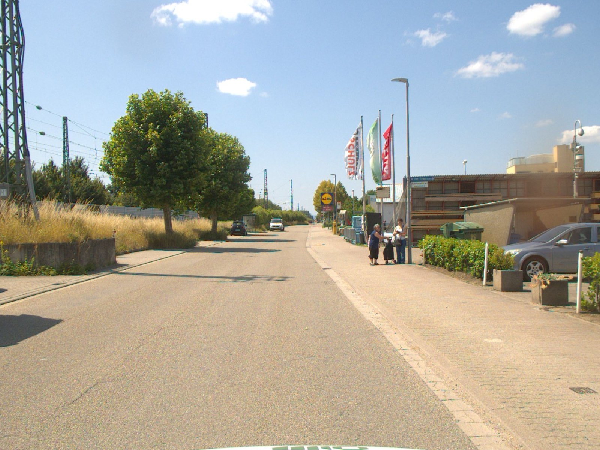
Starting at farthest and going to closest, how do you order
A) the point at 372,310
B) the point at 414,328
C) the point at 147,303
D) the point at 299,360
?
the point at 147,303, the point at 372,310, the point at 414,328, the point at 299,360

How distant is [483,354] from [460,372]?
97 centimetres

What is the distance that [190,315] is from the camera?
10247 millimetres

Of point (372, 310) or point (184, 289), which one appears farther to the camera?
point (184, 289)

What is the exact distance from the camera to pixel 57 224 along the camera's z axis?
1794cm

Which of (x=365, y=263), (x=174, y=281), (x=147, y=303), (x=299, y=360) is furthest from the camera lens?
(x=365, y=263)

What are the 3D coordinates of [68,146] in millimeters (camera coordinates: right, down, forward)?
(-25958, -8405, 67392)

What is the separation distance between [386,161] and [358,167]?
188cm

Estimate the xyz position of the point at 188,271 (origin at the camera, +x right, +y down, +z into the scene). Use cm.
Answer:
(-363, 145, 1972)

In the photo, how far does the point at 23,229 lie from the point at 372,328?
13341mm

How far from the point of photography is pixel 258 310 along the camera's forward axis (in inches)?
428

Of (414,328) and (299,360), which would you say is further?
(414,328)

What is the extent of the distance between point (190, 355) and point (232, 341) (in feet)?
3.18

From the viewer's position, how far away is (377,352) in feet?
23.9

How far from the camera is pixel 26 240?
1766 cm

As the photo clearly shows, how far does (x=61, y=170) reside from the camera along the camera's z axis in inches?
2988

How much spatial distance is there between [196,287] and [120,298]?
8.26 feet

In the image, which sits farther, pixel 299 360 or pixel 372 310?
pixel 372 310

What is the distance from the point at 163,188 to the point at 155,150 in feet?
7.65

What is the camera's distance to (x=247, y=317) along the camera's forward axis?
32.9 feet

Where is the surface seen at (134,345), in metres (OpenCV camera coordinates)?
(-2.10, 1.46, 7.67)

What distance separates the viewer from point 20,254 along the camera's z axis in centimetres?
1742

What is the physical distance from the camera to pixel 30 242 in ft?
57.9
